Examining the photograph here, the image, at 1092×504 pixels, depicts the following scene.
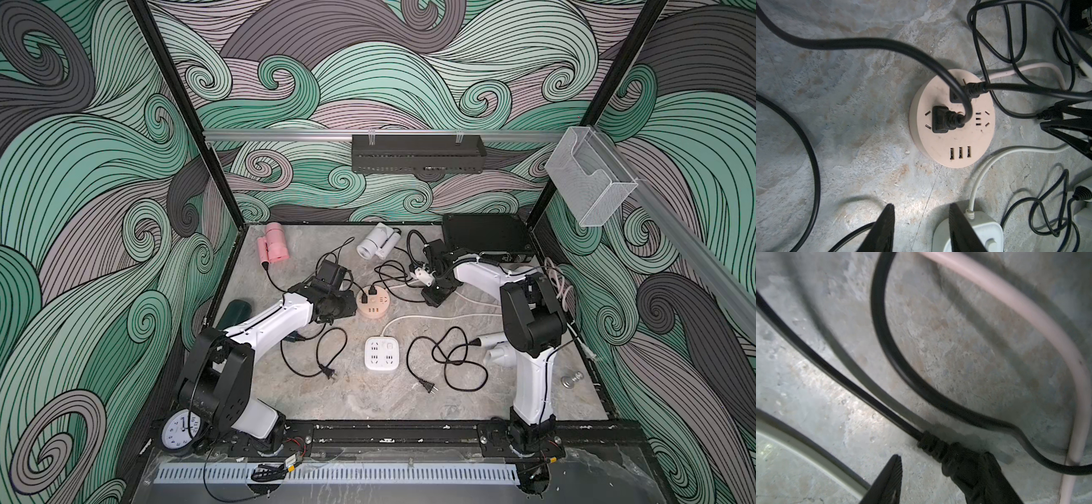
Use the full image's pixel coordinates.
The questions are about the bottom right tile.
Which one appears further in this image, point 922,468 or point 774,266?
point 922,468

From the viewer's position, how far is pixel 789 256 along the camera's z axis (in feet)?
0.255

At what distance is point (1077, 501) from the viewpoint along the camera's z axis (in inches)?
5.03

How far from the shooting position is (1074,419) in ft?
0.344

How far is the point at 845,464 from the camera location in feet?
0.380

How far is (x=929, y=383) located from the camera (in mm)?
97

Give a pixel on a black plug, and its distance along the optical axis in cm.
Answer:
[961, 464], 10.2 cm

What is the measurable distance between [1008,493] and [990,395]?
4.5 centimetres

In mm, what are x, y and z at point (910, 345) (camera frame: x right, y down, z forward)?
(-7, -16, 90)

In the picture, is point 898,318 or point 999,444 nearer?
point 898,318

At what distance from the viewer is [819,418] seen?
4.14 inches

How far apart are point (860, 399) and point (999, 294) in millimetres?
88

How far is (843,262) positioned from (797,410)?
7.7 cm

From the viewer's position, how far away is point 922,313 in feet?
0.279

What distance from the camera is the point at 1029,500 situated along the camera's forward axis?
127mm

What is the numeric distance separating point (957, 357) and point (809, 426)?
92 mm

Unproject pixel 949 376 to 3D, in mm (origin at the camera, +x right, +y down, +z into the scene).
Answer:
(14, -1, 96)
